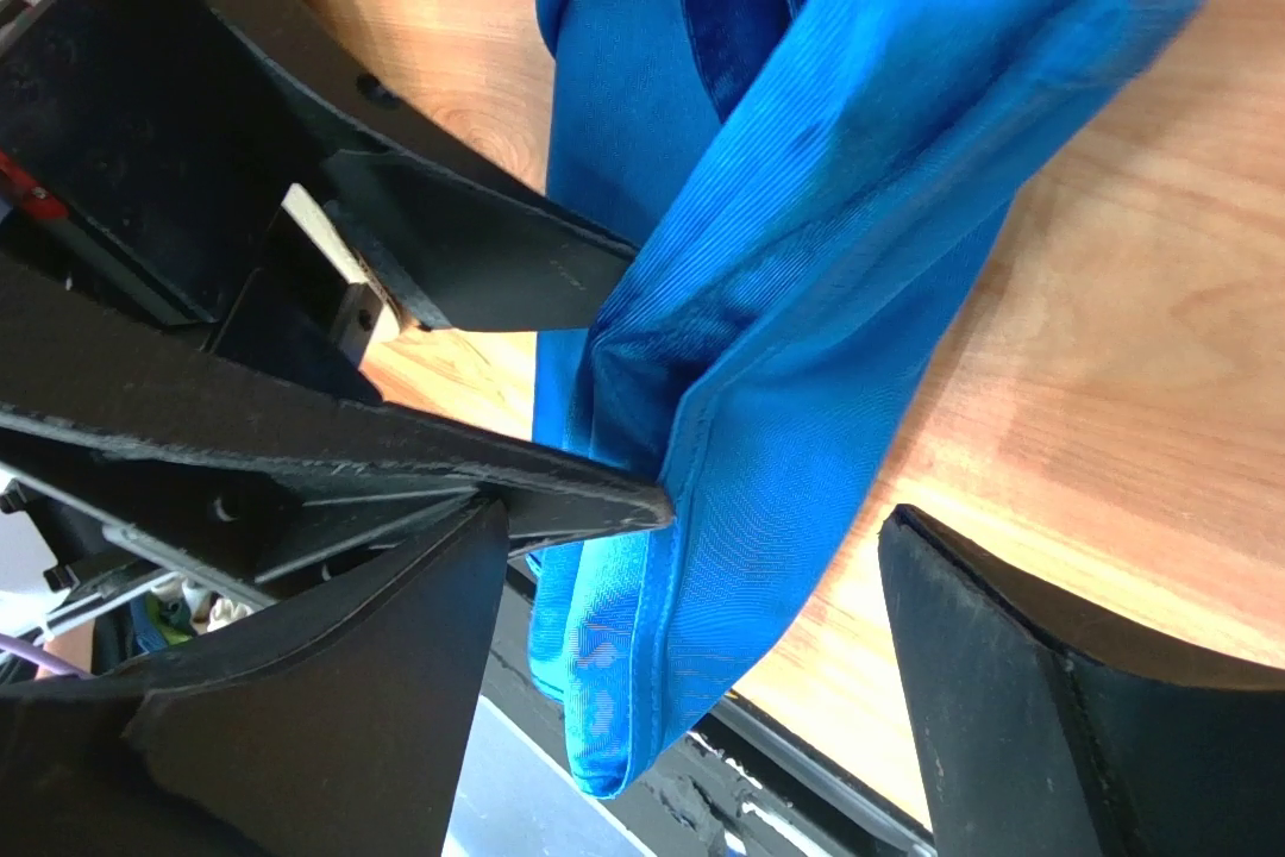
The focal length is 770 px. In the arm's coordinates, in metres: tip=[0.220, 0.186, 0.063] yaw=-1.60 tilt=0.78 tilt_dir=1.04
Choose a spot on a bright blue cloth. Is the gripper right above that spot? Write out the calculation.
Bright blue cloth: pixel (810, 206)
Going straight down, the gripper lands at: (742, 476)
Gap right in the image ≈ 0.014 m
Gap up in the image ≈ 0.058 m
Image right, in the arm's axes = (cos(yaw), sin(yaw)) = (cos(-1.60), sin(-1.60)) = (-0.029, -1.000)
Image up, in the arm's axes = (-sin(yaw), cos(yaw)) = (1.000, -0.029)
Move = gap right · image right + gap up · image up = 0.014 · (-0.029, -1.000) + 0.058 · (1.000, -0.029) = (0.058, -0.016) m
New position = tip + move = (0.220, 0.186) + (0.058, -0.016) = (0.278, 0.170) m
Distance to move = √(0.058² + (-0.016)²) = 0.060 m
Lined up (within 0.02 m)? 0.060 ≥ 0.02, so no
